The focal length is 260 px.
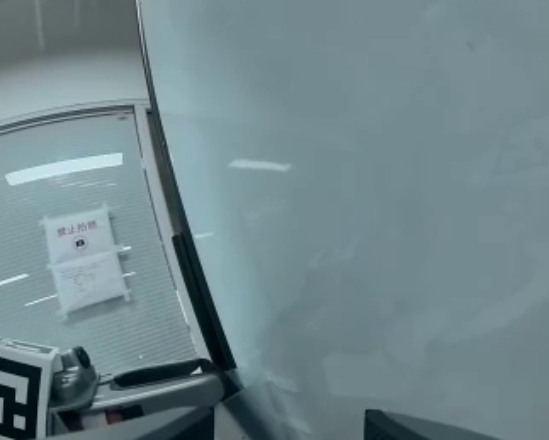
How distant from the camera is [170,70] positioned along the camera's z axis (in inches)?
11.46

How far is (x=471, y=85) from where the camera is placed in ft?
0.25

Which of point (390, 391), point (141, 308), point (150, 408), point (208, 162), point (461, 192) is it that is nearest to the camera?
point (461, 192)

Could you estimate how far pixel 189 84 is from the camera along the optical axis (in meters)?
0.25

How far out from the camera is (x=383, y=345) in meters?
0.11

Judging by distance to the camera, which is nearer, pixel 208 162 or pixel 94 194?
pixel 208 162

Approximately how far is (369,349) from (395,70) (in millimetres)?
131

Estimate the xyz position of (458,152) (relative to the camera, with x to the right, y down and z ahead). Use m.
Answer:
(0.065, -0.028, 0.083)

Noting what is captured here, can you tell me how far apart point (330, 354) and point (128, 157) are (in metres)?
1.57

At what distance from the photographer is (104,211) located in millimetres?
1205

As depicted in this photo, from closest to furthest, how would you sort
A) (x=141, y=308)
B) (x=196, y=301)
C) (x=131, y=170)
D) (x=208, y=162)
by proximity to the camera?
1. (x=208, y=162)
2. (x=196, y=301)
3. (x=141, y=308)
4. (x=131, y=170)

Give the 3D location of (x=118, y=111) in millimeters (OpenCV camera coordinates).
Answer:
(-925, -693, 1454)

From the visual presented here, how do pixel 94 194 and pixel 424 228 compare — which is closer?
pixel 424 228

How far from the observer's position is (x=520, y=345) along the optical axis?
62 millimetres

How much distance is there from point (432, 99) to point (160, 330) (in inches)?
51.44

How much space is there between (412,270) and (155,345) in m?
1.27

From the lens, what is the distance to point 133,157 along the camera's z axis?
1.40 meters

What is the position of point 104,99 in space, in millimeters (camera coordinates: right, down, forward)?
(-1014, -781, 1433)

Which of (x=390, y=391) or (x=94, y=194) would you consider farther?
(x=94, y=194)

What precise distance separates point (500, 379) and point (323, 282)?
0.10 m

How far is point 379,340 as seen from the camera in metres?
0.11

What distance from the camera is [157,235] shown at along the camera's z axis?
1.29 metres

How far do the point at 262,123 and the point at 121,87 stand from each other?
1840 millimetres
